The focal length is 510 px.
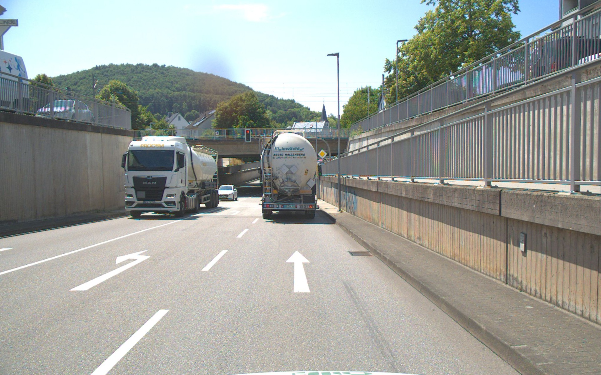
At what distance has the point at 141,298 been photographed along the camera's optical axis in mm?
6826

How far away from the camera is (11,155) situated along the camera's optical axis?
17.4 meters

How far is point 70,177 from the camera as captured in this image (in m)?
22.0

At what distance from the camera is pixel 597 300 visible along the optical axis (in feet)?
16.6

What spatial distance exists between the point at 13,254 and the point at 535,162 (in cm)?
1062

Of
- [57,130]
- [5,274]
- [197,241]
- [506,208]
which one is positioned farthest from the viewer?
[57,130]

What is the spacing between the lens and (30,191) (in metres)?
18.6

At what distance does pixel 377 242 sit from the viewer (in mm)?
12623

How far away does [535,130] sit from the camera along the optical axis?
21.2ft

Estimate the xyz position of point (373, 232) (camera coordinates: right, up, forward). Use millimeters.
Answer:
(2055, -1375, 15225)

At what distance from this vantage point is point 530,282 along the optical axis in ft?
21.3

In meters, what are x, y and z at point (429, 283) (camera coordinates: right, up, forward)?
(1.81, -1.38, 7.38)

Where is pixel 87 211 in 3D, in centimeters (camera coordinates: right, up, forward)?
(-1027, -121, 2385)

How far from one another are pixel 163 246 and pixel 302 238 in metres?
4.07

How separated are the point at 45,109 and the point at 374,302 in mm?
18024

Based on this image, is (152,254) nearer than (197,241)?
Yes

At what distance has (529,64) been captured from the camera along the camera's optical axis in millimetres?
14123

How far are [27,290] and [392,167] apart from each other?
10741mm

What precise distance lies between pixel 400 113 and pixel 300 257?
20.9 meters

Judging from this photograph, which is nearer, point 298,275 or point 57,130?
point 298,275

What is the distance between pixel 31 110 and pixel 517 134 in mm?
18036

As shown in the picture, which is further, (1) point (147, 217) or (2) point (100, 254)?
(1) point (147, 217)

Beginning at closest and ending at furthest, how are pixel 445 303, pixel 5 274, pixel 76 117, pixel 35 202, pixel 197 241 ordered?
pixel 445 303 < pixel 5 274 < pixel 197 241 < pixel 35 202 < pixel 76 117
